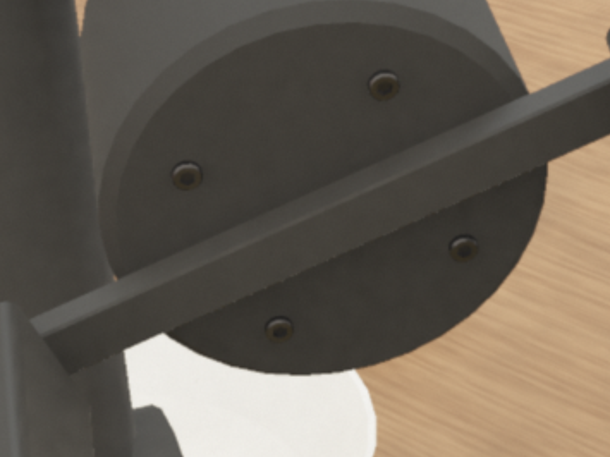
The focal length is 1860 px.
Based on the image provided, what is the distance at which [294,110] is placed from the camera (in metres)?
0.29

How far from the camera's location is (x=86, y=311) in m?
0.30

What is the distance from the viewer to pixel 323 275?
1.017 ft

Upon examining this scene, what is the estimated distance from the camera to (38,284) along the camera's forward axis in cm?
47.1

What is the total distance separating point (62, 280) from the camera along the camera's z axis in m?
0.47

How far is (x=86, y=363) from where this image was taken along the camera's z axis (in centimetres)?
30.6

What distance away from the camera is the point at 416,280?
0.31 metres

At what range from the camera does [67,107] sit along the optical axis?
18.26 inches
